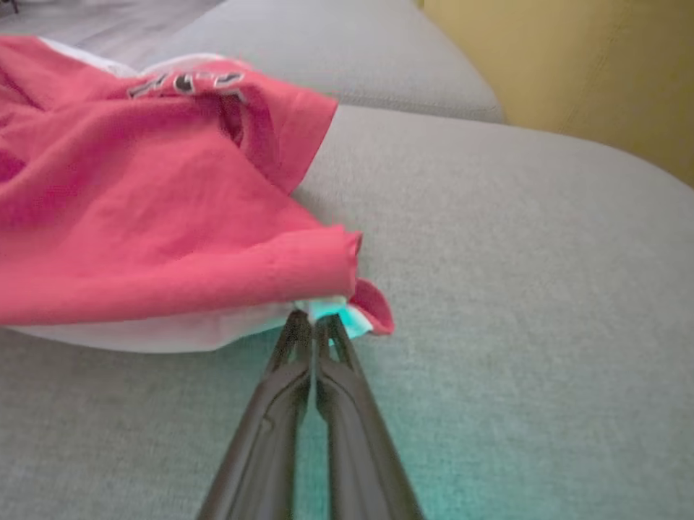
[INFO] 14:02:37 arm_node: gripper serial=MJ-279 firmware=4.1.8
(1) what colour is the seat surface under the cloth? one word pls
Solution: Grey
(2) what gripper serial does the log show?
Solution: The gripper serial in the log is MJ-279.
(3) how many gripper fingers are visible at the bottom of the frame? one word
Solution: Two
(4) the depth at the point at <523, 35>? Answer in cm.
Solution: 57.3 cm
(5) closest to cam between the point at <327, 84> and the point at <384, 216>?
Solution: the point at <384, 216>
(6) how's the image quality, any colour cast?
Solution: Slightly soft, teal tint near the gripper
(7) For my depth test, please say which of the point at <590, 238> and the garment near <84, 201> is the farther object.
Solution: the point at <590, 238>
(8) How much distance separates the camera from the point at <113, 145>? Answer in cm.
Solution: 13.9 cm
